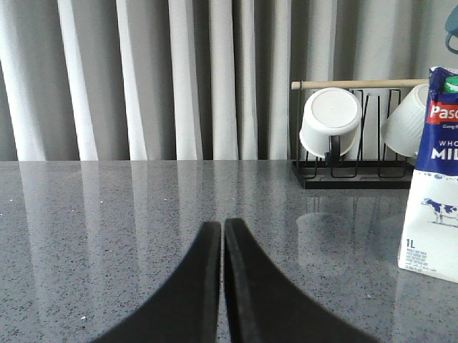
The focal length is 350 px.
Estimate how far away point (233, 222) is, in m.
0.110
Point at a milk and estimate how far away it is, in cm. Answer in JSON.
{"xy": [435, 179], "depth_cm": 32.6}
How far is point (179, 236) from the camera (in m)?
0.439
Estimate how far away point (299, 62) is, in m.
0.756
